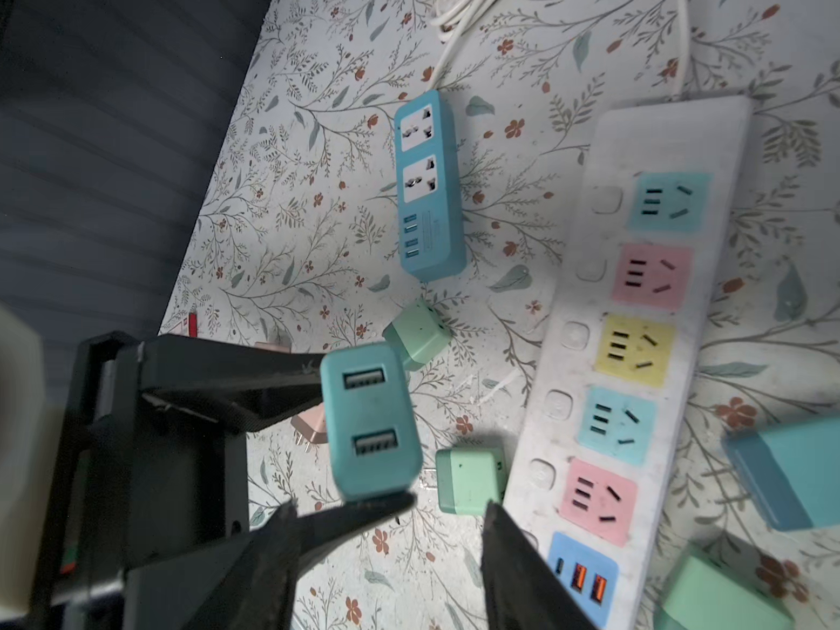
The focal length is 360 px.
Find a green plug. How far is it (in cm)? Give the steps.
Pixel: (418, 333)
Edge pixels: (400, 312), (433, 357)
Apparent size = sqrt((433 - 400)**2 + (357 - 312)**2) = 56 px
Actual size ~ 4.5 cm
Depth = focal length * actual size / apparent size = 360 * 4.5 / 56 = 28.9 cm
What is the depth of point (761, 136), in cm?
21.7
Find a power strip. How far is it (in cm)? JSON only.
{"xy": [590, 471], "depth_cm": 21.2}
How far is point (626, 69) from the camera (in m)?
0.27
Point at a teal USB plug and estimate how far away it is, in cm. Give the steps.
Pixel: (371, 426)
Edge pixels: (327, 429), (412, 411)
Apparent size = sqrt((412 - 327)**2 + (429 - 411)**2) = 87 px
Actual size ~ 2.5 cm
Depth = focal length * actual size / apparent size = 360 * 2.5 / 87 = 10.3 cm
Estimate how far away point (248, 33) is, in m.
0.62
